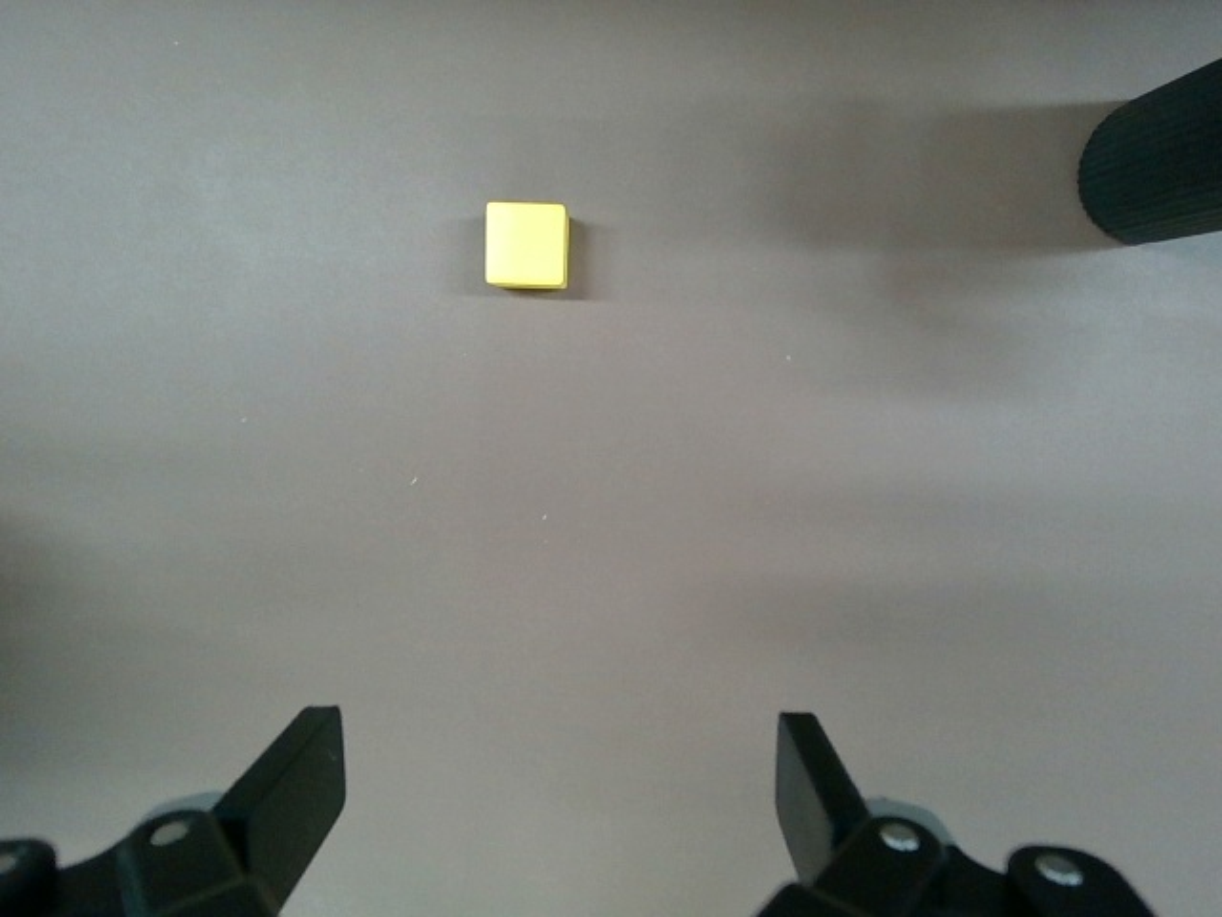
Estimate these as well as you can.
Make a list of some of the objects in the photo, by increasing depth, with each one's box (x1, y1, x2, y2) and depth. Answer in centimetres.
black ribbed cylinder: [1079, 61, 1222, 245], 41.9 cm
yellow cube: [485, 203, 569, 290], 46.3 cm

